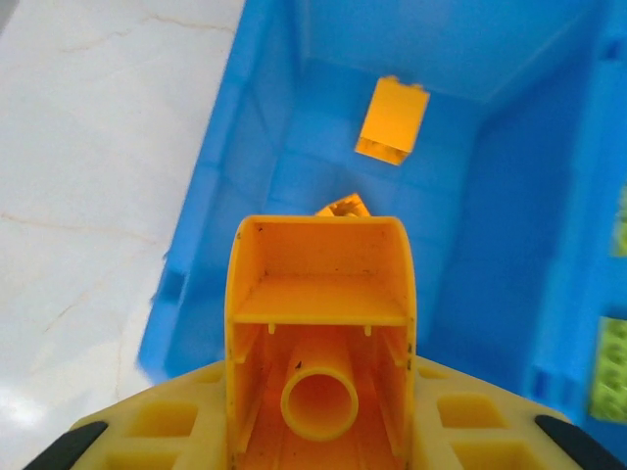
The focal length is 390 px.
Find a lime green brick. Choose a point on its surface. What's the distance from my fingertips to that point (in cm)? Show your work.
Where the fingertips would meet: pixel (320, 377), depth ≈ 9.4 cm
Lime green brick: pixel (608, 400), depth ≈ 24.0 cm
Ahead = object depth - fingertip depth = 24.0 - 9.4 = 14.6 cm
Right of the fingertips ≈ 18.4 cm
Down from the fingertips ≈ 7.0 cm
Distance = √(ahead² + right² + down²) = √(14.6² + 18.4² + 7.0²) = 24.5 cm
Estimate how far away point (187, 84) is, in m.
0.263
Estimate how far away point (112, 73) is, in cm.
26.3
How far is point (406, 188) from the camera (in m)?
0.257
